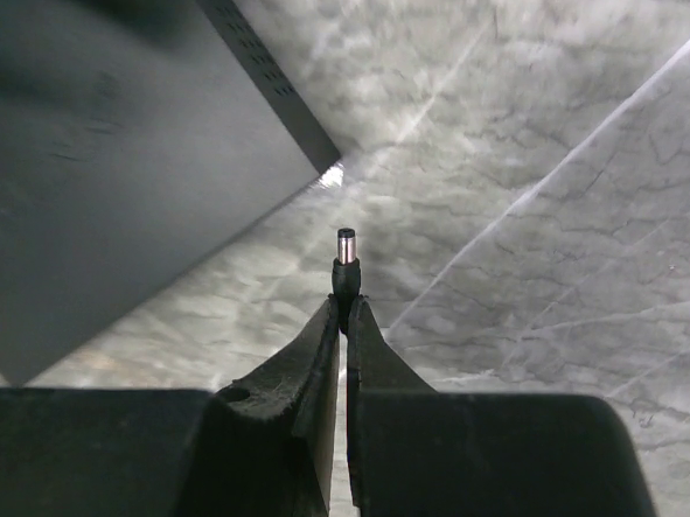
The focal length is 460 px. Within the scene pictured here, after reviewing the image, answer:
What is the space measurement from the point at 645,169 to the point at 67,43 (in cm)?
16.1

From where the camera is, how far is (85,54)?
0.398 ft

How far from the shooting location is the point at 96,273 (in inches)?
5.97

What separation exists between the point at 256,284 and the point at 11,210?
0.081 meters

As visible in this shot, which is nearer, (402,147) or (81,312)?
(402,147)

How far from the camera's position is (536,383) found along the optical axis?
0.530 feet

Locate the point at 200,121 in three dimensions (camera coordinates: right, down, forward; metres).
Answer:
(-0.038, -0.036, 0.122)

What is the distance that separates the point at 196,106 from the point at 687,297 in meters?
0.155

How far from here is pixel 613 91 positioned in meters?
0.120

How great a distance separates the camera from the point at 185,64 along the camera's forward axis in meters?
0.117

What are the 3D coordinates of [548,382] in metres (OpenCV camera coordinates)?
(0.072, 0.044, 0.160)

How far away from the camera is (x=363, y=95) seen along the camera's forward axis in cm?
13.4

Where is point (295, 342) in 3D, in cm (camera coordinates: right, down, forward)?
(-1.1, 1.9, 10.6)

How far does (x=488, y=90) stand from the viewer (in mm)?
127

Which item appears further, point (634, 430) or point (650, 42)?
point (634, 430)

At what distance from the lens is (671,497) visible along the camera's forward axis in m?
0.170

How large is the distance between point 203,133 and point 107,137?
2.9 centimetres

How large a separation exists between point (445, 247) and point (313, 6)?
0.268ft

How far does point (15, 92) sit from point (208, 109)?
0.190 feet

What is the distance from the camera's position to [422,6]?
122 millimetres

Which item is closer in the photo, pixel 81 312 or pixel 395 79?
pixel 395 79
